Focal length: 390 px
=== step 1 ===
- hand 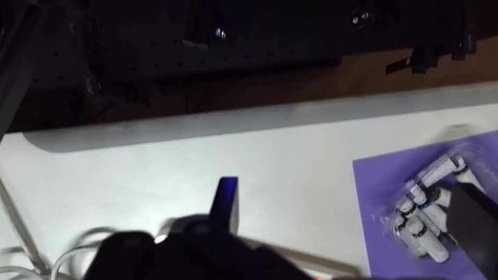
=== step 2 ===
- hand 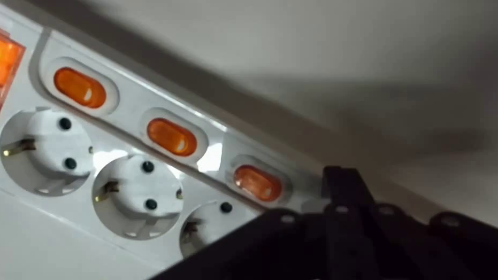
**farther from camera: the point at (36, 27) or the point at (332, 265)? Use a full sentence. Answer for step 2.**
Ranking the point at (36, 27) and the point at (332, 265) by depth, the farther comes out as the point at (36, 27).

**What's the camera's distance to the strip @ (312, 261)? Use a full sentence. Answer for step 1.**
The distance from the camera to the strip @ (312, 261) is 58.9 cm.

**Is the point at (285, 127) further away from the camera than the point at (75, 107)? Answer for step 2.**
Yes

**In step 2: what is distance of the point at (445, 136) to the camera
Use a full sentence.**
Seen from the camera, the point at (445, 136) lies at a depth of 20.0 cm.

